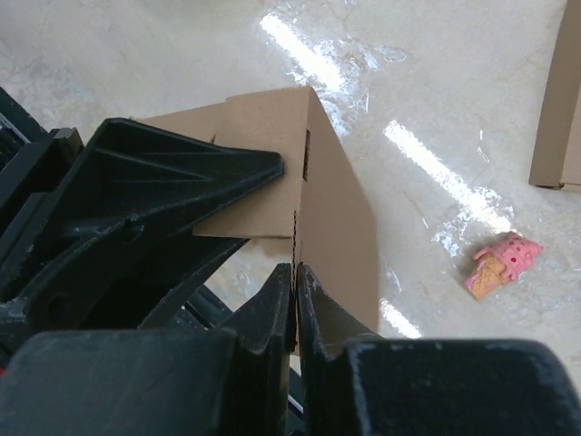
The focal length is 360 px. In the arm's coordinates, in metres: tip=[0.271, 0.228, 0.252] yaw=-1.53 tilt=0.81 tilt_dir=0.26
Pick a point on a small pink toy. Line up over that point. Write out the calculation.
Small pink toy: pixel (503, 261)
Going straight down, the gripper lands at: (301, 259)
Error right in the picture ≈ 0.145 m
Error up in the picture ≈ -0.032 m
Picture right, in the arm's axes = (cos(yaw), sin(yaw)) = (cos(-1.53), sin(-1.53)) = (0.041, -0.999)
Picture up, in the arm's axes = (-sin(yaw), cos(yaw)) = (0.999, 0.041)
Move = error right × picture right + error up × picture up = 0.145 × (0.041, -0.999) + (-0.032) × (0.999, 0.041) = (-0.026, -0.146) m
Target = tip + move = (0.271, 0.228) + (-0.026, -0.146) = (0.245, 0.082) m
Length of the move = √((-0.026)² + (-0.146)²) = 0.148 m
Lined up already (within 0.02 m)? 0.148 ≥ 0.02, so no
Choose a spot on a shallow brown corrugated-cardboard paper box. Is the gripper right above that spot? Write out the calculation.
Shallow brown corrugated-cardboard paper box: pixel (315, 208)
Going straight down, the gripper lands at: (301, 259)
Error right in the picture ≈ 0.001 m
Error up in the picture ≈ 0.022 m
Picture right, in the arm's axes = (cos(yaw), sin(yaw)) = (cos(-1.53), sin(-1.53)) = (0.041, -0.999)
Picture up, in the arm's axes = (-sin(yaw), cos(yaw)) = (0.999, 0.041)
Move = error right × picture right + error up × picture up = 0.001 × (0.041, -0.999) + 0.022 × (0.999, 0.041) = (0.022, 0.000) m
Target = tip + move = (0.271, 0.228) + (0.022, 0.000) = (0.293, 0.228) m
Length of the move = √(0.022² + 0.000²) = 0.022 m
Lined up (within 0.02 m)? 0.022 ≥ 0.02, so no
